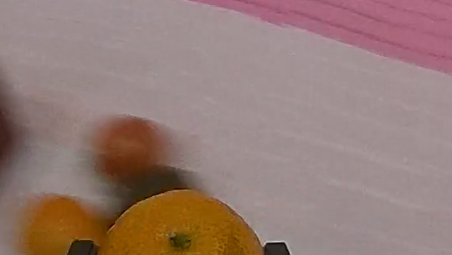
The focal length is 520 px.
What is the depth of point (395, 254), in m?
0.199
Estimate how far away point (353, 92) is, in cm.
26.2
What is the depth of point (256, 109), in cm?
26.0
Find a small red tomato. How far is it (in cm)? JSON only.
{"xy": [130, 145], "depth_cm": 21.9}
